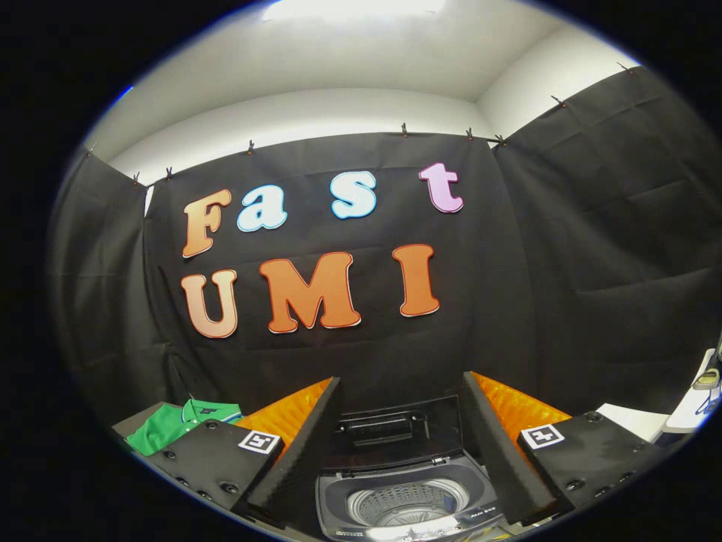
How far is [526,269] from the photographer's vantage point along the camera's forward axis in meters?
0.960

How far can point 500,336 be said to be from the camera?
910 mm

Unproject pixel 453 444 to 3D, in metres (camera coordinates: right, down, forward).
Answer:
(0.186, 0.448, 0.391)

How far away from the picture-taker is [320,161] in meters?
1.064

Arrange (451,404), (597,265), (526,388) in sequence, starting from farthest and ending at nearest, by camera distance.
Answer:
(526,388) > (597,265) > (451,404)

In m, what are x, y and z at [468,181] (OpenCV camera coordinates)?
(0.505, -0.516, 1.052)

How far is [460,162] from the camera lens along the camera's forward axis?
1076 mm

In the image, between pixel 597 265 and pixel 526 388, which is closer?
pixel 597 265

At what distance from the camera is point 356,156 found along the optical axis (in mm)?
1072

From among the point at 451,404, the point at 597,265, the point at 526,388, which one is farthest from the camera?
the point at 526,388

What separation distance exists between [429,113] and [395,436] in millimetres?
1887

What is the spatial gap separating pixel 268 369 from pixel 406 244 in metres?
0.835

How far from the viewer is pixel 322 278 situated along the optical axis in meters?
0.952

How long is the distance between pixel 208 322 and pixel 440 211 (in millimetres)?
1183

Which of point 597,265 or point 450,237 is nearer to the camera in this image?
point 597,265

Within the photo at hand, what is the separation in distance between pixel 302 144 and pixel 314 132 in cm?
15.2

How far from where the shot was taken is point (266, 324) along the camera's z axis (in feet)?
3.058

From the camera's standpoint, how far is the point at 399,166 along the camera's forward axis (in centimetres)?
105.9

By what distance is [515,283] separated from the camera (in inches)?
37.33

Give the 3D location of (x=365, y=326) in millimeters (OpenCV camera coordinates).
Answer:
(12, 242, 924)

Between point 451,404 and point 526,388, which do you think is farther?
point 526,388

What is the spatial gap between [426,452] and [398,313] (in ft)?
1.996

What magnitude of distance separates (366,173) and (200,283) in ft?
3.111
